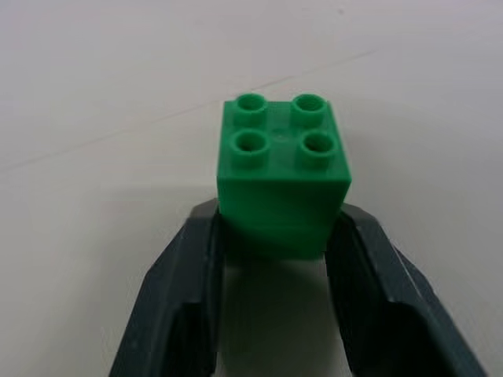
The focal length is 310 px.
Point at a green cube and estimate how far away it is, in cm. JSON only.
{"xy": [284, 177], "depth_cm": 6.9}
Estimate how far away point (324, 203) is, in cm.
7.3
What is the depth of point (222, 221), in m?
0.08
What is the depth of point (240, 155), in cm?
7.0
